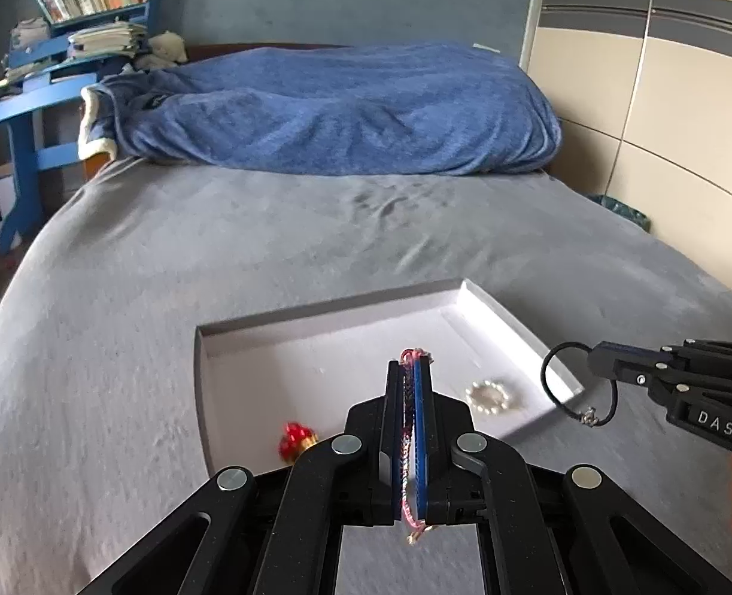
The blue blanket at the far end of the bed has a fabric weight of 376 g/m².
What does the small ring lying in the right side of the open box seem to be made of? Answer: It seems to be made of white, pearl-like beads.
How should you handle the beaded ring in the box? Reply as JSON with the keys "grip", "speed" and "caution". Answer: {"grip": "light pinch on one side of the ring", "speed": "slow", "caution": "avoid pulling hard, as the string could snap and scatter the beads"}
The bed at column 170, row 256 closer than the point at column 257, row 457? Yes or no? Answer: no
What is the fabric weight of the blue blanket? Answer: 376 g/m²
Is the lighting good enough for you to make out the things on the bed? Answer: Yes, the scene is lit well enough to make out the things on the bed clearly.
